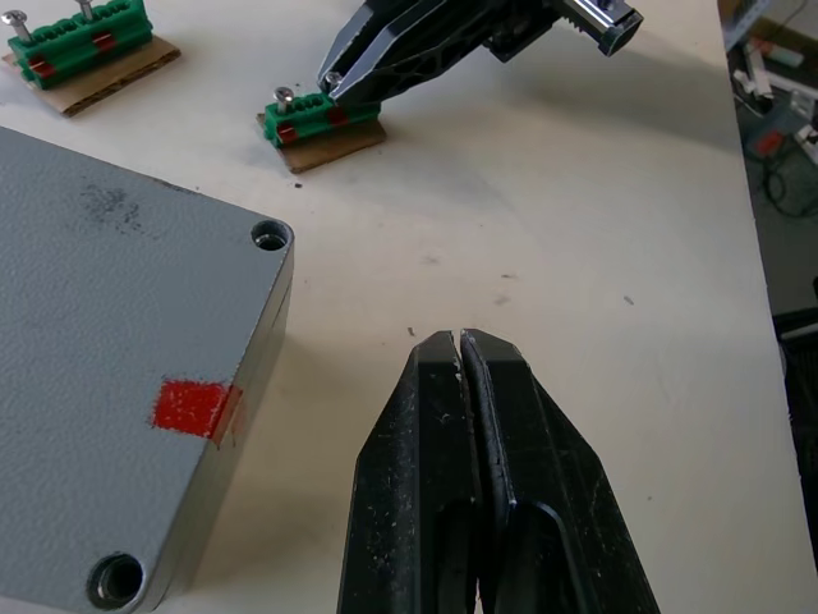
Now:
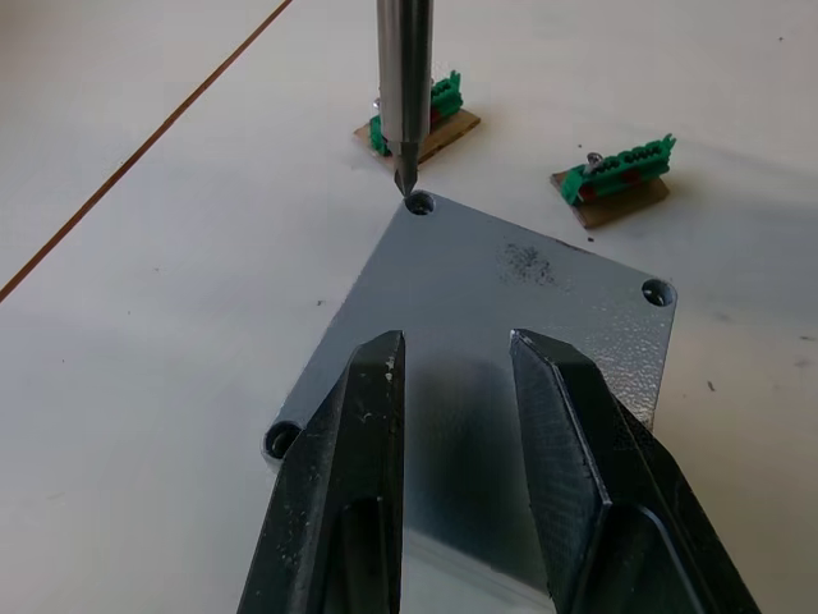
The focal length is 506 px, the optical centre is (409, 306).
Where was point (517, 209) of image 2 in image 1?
[214, 153]
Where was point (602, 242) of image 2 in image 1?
[311, 188]
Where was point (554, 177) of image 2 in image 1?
[259, 117]
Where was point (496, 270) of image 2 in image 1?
[63, 218]
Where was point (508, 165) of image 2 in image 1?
[209, 104]
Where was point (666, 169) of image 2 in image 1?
[378, 109]
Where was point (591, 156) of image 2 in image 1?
[280, 91]
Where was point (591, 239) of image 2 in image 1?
[298, 185]
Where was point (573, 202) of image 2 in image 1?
[277, 144]
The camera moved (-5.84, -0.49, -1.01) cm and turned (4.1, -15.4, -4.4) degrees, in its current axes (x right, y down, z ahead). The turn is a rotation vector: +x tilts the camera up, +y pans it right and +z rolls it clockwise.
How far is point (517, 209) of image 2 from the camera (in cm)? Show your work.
Same point in image 1: (214, 153)
Lens distortion: small
With the camera's turn undone = (214, 153) rotated by (-4.1, 15.4, 4.4) degrees = (371, 191)
Parallax in x = 371 - 517 = -146 px
Pixels from centre = 371 - 409 = -38 px
Depth = (focal length · move right - pixels from centre · move ahead) / parallax = (506 · (-5.84) - (-38) · (-1.01)) / (-146) = (-2955.04 - 38.38) / (-146) = -2993.42 / (-146) = 20.5 cm
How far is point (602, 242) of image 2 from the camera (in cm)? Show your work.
Same point in image 1: (311, 188)
Lens distortion: small
With the camera's turn undone = (311, 188) rotated by (-4.1, 15.4, 4.4) degrees = (456, 225)
Parallax in x = 456 - 602 = -146 px
Pixels from centre = 456 - 409 = 47 px
Depth = (focal length · move right - pixels from centre · move ahead) / parallax = (506 · (-5.84) - 47 · (-1.01)) / (-146) = (-2955.04 - (-47.47)) / (-146) = -2907.57 / (-146) = 19.9 cm
